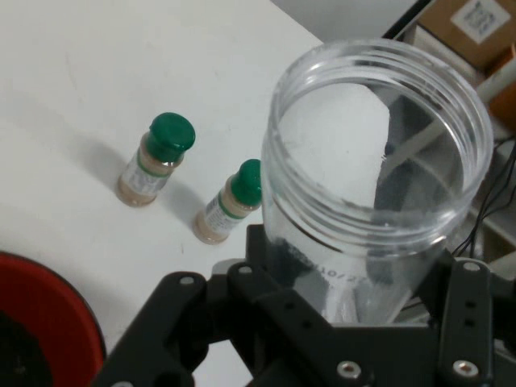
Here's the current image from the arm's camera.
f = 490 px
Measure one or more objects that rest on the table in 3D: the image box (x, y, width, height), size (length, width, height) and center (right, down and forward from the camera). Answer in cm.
green-capped spice bottle: [118, 113, 77, 93]; [3.5, 3.3, 10.1]; [-9.3, -2.5, 42.2] cm
green-capped spice bottle: [194, 159, 67, 85]; [3.7, 2.2, 10.2]; [-3.0, 1.3, 44.0] cm

